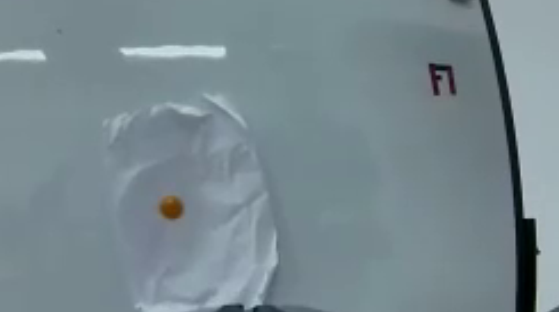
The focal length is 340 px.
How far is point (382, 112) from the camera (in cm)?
52.4
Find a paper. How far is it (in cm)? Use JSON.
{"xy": [185, 176], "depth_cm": 47.3}
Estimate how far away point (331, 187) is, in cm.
49.3
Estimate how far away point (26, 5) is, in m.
0.504
